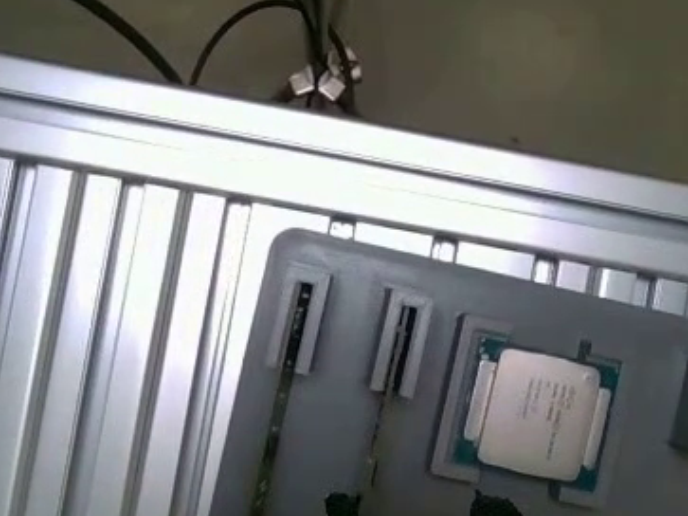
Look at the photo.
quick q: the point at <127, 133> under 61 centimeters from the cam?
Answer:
Yes.
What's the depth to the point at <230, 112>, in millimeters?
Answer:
Approx. 285 millimeters.
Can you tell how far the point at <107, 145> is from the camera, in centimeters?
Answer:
Approx. 28.3 centimeters.
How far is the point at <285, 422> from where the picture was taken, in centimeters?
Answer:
Approx. 27.0 centimeters.
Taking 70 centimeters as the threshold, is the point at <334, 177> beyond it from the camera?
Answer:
No.
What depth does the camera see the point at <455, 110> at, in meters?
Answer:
Approx. 1.161 meters.
